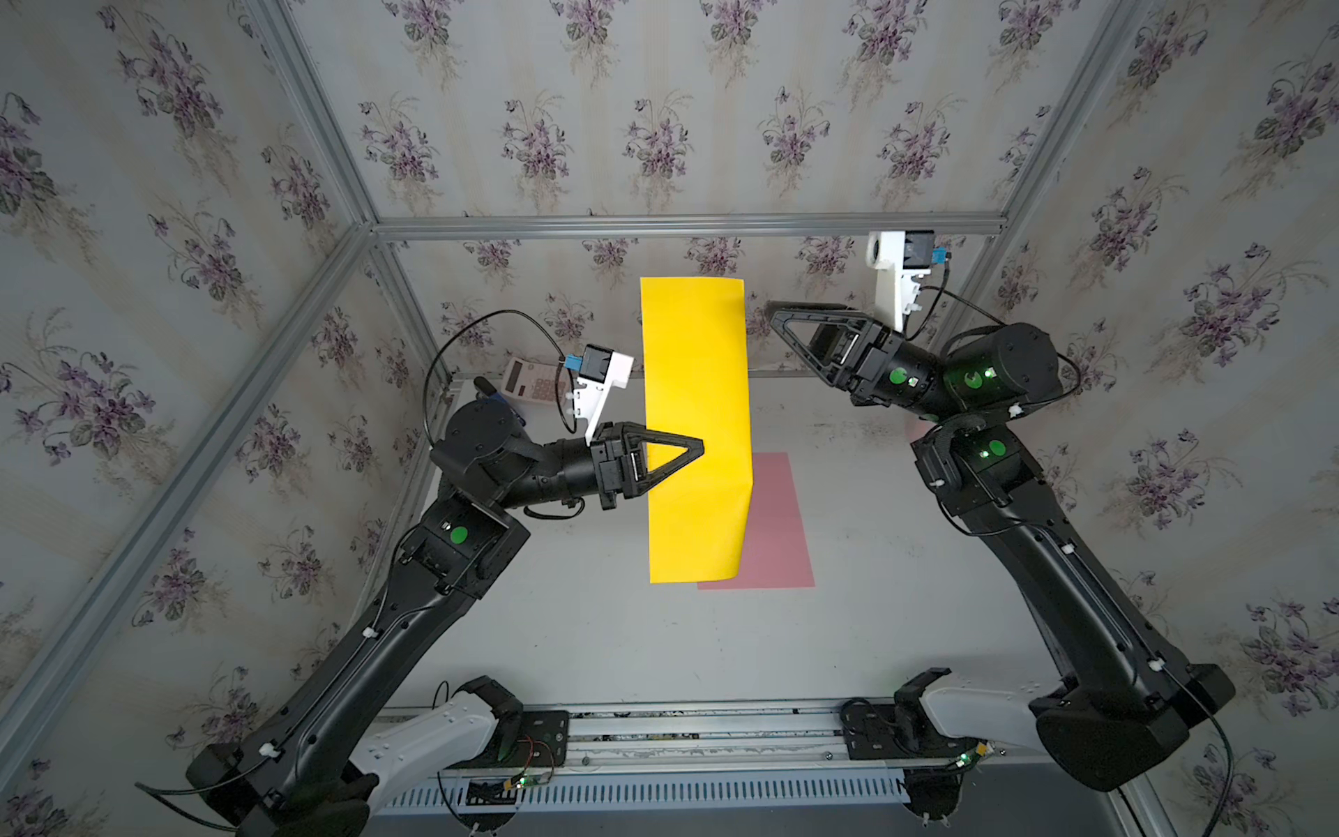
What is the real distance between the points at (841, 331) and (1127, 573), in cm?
69.2
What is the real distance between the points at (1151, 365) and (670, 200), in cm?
79.7
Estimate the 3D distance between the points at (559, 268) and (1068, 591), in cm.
96.8
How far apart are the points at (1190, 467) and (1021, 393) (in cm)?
50.9
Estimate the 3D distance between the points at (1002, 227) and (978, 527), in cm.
77.9
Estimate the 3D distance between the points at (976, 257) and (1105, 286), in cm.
27.4
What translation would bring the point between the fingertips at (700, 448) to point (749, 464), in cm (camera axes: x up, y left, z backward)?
-1.6, -4.9, -1.0
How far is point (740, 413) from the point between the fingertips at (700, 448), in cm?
5.4
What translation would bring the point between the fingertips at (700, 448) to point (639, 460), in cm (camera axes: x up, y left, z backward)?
-1.1, 5.9, 1.3
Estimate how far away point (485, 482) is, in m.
0.422
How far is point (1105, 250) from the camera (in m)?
0.791
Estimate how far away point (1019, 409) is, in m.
0.393
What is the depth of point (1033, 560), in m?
0.427
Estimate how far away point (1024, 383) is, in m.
0.386
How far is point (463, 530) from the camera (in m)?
0.444
